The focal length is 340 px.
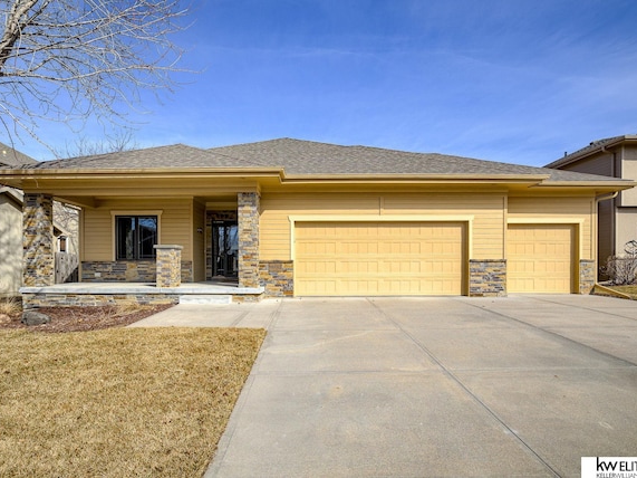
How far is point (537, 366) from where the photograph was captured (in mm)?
4419

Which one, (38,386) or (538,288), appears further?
(538,288)

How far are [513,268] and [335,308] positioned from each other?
20.4 feet

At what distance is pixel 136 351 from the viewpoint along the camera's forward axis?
4.75 metres

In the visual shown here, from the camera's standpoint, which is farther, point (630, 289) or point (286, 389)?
point (630, 289)

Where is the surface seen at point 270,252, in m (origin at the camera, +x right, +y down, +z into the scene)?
(-1.40, 0.40, 9.90)

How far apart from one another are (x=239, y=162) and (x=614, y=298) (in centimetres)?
1097

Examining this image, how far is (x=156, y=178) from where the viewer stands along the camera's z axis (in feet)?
28.0

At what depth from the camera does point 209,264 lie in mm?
12097

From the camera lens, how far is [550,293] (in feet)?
35.8

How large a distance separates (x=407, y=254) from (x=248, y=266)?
459 centimetres

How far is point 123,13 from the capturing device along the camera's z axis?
5686 millimetres

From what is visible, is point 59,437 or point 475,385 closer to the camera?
point 59,437

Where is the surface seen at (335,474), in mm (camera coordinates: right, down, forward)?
(110, 1601, 2359)

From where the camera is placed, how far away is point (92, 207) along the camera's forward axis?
35.7 feet

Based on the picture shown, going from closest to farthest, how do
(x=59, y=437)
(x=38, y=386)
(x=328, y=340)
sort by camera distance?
(x=59, y=437) < (x=38, y=386) < (x=328, y=340)

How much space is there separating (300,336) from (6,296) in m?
11.5

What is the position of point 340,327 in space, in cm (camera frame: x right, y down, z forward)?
(40, 163, 636)

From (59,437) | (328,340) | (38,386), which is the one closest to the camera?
(59,437)

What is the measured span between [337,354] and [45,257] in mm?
9021

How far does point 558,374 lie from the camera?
164 inches

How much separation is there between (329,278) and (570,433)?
7341mm

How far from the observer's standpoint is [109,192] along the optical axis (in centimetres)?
921
